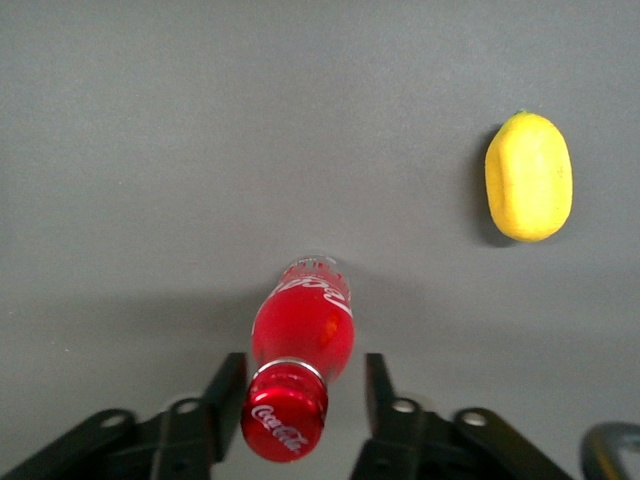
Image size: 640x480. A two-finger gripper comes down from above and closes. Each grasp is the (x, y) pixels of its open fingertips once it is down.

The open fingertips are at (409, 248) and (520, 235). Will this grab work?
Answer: No

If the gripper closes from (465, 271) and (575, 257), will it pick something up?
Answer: No

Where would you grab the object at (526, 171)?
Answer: [[461, 194], [574, 183]]

